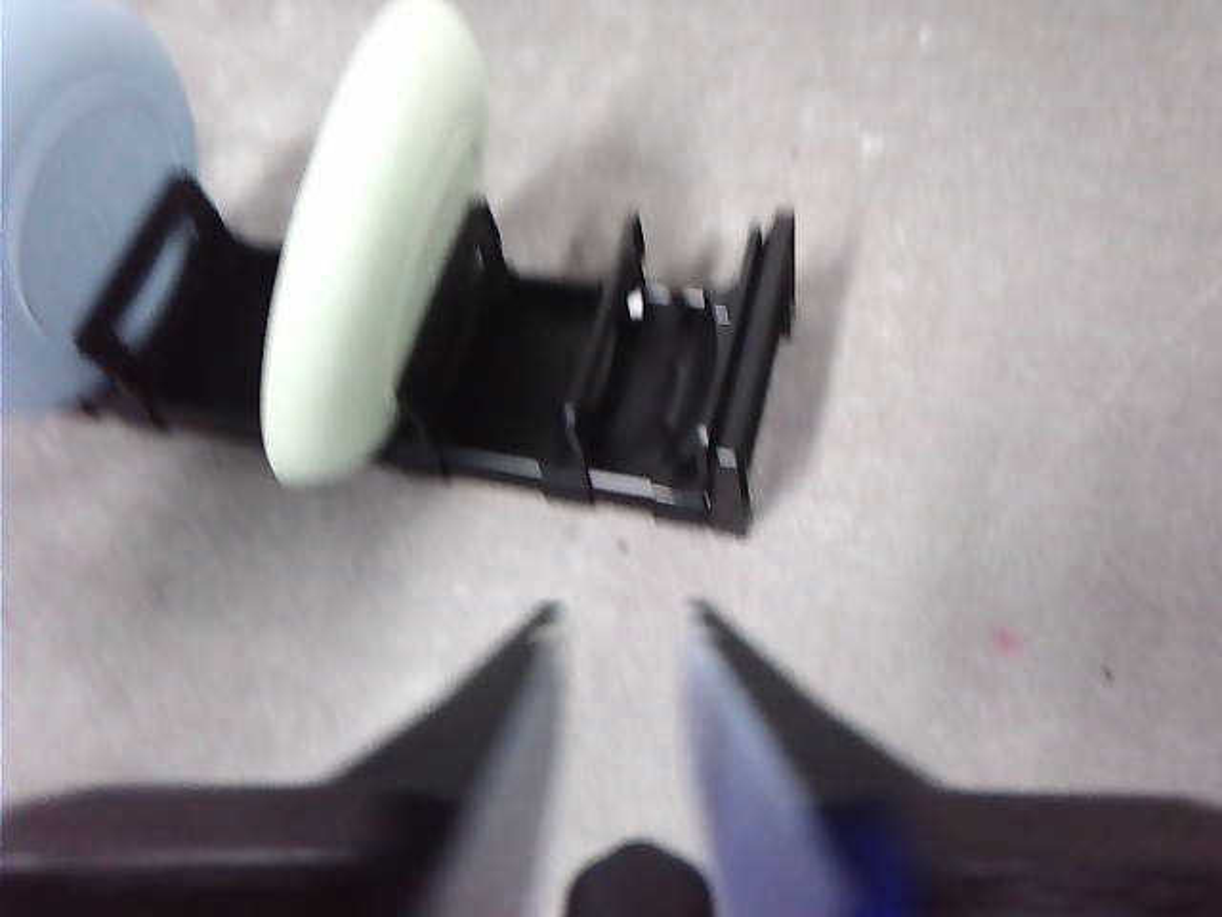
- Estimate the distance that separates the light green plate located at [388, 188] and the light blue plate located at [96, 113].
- The distance from the light green plate located at [388, 188] to the light blue plate located at [96, 113] is 0.185 m.
